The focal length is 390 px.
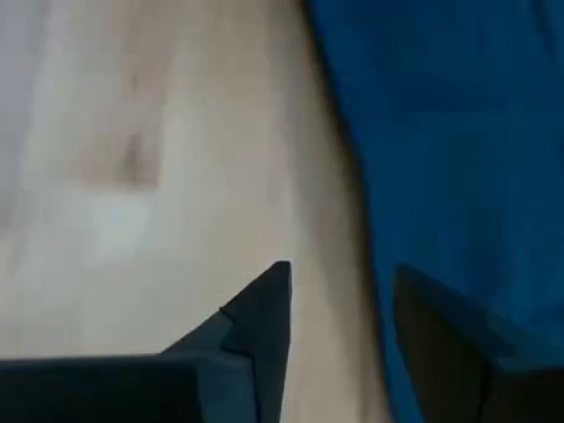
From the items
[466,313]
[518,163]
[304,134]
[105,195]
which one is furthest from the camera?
[518,163]

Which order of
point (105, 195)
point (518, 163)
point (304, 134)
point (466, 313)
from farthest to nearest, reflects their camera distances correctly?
point (518, 163) → point (304, 134) → point (105, 195) → point (466, 313)

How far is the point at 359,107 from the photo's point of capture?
7.39 inches

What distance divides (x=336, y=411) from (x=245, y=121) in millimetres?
126

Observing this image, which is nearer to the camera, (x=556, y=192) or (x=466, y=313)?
(x=466, y=313)

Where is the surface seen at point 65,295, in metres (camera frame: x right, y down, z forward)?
(-0.071, 0.028, 0.134)

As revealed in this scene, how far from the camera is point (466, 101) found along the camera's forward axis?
21.6cm

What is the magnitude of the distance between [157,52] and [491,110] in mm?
185

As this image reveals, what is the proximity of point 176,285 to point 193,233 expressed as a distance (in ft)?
0.07

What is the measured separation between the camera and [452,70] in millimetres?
216

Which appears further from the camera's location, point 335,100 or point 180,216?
point 335,100

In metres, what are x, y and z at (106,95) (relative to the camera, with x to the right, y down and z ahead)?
(-0.064, -0.042, 0.147)

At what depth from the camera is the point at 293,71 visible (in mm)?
179

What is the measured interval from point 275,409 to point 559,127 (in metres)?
0.26

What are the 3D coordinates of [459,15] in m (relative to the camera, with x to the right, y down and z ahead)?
(0.108, -0.119, 0.226)

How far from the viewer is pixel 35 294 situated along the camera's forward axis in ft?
0.43

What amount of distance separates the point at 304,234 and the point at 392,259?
4.6cm

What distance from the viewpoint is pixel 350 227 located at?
0.17 m

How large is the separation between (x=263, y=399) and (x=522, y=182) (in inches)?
8.54

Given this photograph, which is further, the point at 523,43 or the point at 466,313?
the point at 523,43

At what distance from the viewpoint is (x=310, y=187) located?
0.560ft

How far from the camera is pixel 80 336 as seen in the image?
0.13m

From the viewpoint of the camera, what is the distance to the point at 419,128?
20.0 centimetres
